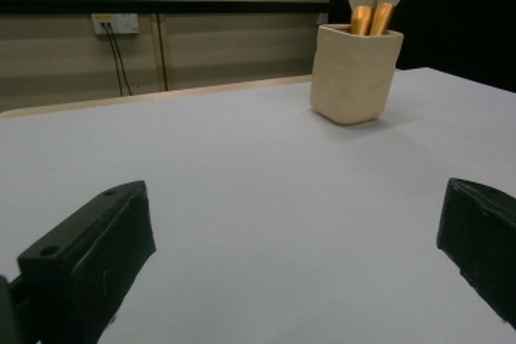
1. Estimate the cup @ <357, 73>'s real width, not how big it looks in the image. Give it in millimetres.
It measures about 97 mm.
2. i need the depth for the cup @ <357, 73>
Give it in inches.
It's 14.0 in away.
